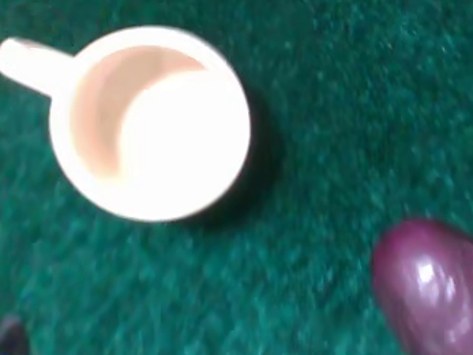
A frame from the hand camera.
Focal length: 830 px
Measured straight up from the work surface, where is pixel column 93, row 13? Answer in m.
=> 0.000 m.
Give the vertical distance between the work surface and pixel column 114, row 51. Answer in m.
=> 0.039 m.
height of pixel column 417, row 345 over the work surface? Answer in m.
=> 0.033 m.
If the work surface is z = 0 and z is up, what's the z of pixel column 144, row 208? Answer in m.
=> 0.037 m.
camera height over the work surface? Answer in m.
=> 0.285 m.
